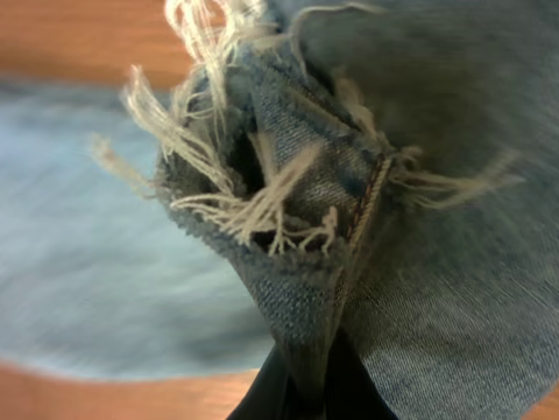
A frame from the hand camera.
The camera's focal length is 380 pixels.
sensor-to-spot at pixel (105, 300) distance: 12.1 inches
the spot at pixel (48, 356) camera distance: 13.1 inches
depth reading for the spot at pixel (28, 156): 11.4 inches
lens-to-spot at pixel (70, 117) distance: 10.9 inches
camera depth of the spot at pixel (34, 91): 10.9 inches
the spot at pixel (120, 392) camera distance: 13.1 inches
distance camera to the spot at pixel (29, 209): 11.8 inches
